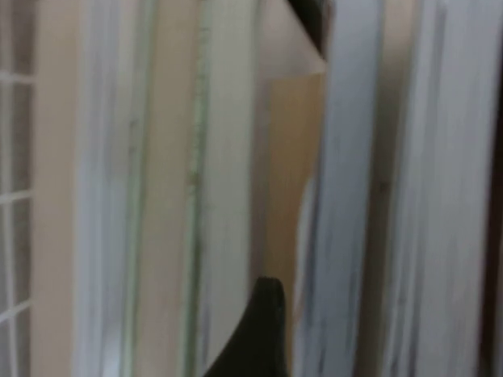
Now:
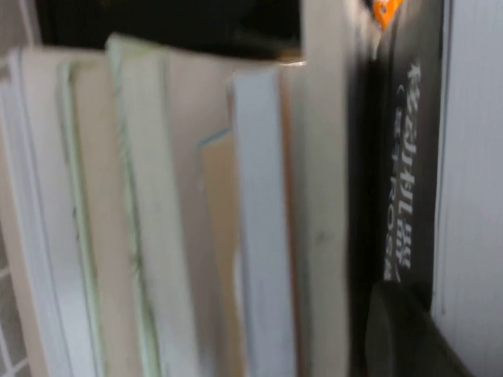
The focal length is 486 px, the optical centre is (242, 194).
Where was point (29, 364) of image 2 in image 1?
[31, 307]
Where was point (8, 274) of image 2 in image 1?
[27, 198]
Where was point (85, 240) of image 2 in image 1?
[140, 151]
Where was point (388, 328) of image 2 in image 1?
on the gripper
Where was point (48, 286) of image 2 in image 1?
[94, 195]
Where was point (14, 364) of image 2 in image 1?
[18, 301]
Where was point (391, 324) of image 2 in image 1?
on the gripper
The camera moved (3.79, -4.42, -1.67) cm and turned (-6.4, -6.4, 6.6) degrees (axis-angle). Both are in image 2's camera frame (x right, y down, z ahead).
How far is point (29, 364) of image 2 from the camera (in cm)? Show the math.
In image 1: (31, 307)
Lens distortion: small
With the camera's turn undone = (31, 307) rotated by (6.4, 6.4, -6.6) degrees = (107, 267)
Shift in y = 267 − 364 = -97 px
Pixels from centre = 267 − 194 = 73 px
Depth = (focal length × move down − pixels from centre × move ahead) / shift = (486 × (-4.42) − 73 × (-1.67)) / (-97) = (-2148.12 − (-121.91)) / (-97) = -2026.21 / (-97) = 20.9 cm
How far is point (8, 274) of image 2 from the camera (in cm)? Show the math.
In image 1: (27, 198)
Lens distortion: small
With the camera's turn undone = (27, 198) rotated by (6.4, 6.4, -6.6) degrees = (87, 165)
Shift in y = 165 − 274 = -109 px
Pixels from centre = 165 − 194 = -29 px
Depth = (focal length × move down − pixels from centre × move ahead) / shift = (486 × (-4.42) − (-29) × (-1.67)) / (-109) = (-2148.12 − 48.43) / (-109) = -2196.55 / (-109) = 20.2 cm
